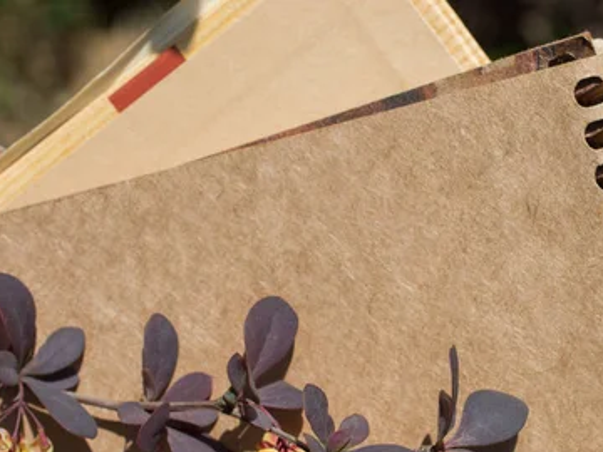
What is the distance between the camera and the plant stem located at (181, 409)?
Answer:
Roughly 28.3 cm.
